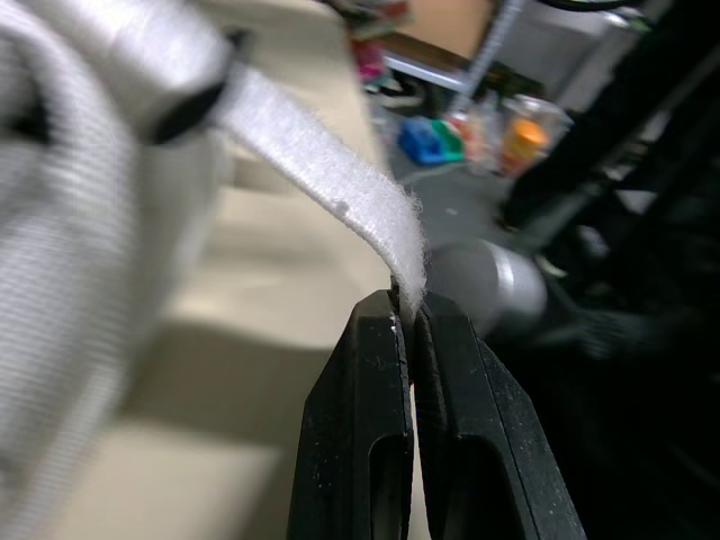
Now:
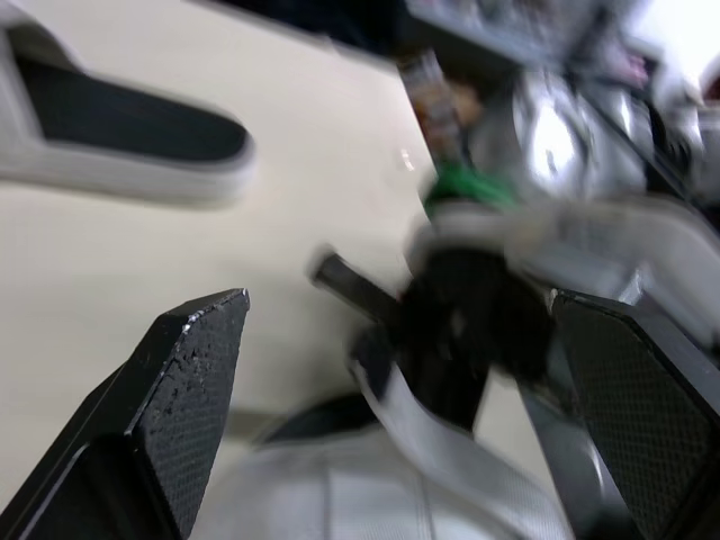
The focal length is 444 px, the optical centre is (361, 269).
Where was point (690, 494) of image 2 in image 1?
on the gripper
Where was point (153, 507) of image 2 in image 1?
on the gripper
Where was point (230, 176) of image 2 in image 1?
out of view
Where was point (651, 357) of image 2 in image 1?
on the gripper
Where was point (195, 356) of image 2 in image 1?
on the gripper
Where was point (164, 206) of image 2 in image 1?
out of view
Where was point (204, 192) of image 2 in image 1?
out of view
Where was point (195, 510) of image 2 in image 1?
on the gripper
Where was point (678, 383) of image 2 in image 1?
on the gripper
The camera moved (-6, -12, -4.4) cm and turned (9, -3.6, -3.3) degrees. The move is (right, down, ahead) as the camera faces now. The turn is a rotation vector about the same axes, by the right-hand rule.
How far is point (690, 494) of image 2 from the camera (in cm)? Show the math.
Same point in image 1: it moves with the camera, so can't triangulate
Estimated depth ≈ 6.2 cm
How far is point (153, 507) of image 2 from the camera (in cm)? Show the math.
Same point in image 1: it moves with the camera, so can't triangulate
Estimated depth ≈ 6.1 cm
